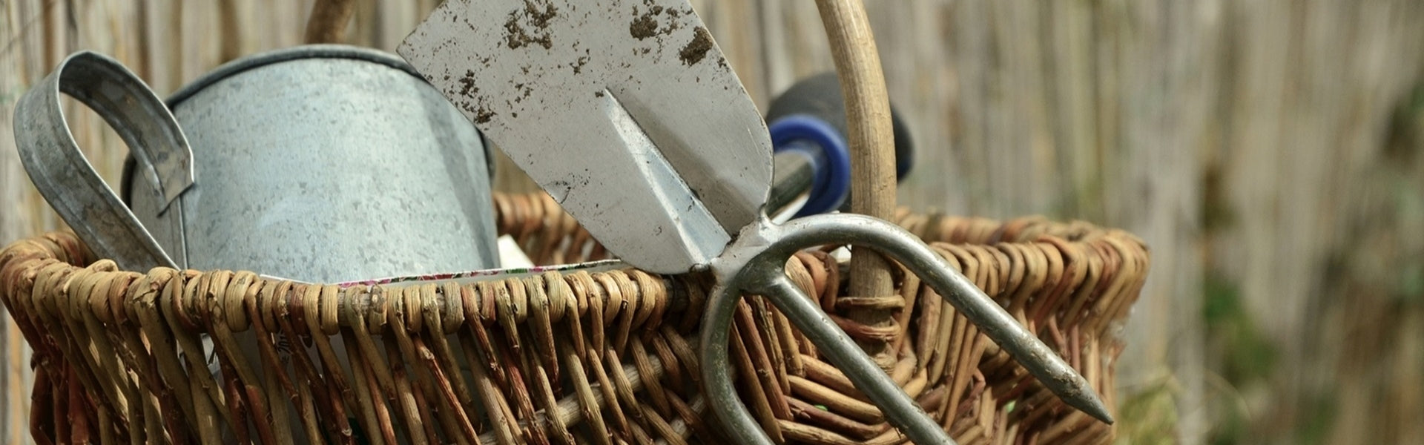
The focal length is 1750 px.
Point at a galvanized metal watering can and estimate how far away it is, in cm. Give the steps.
Pixel: (271, 166)
Edge pixels: (18, 148), (489, 187)
Size in pixels = sqrt((489 - 18)^2 + (187 - 148)^2) = 473 px
Real size: about 16.5 cm
Depth = focal length * real size / size in pixels = 1750 * 16.5 / 473 = 61.0 cm
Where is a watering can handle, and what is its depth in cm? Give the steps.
Pixel: (77, 171)
Edge pixels: (63, 63), (151, 265)
Size in pixels = sqrt((151 - 63)^2 + (265 - 63)^2) = 220 px
Real size: about 7.3 cm
Depth = focal length * real size / size in pixels = 1750 * 7.3 / 220 = 58.1 cm
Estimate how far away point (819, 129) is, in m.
0.752
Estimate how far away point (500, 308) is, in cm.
51.8
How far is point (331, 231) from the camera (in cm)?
59.8
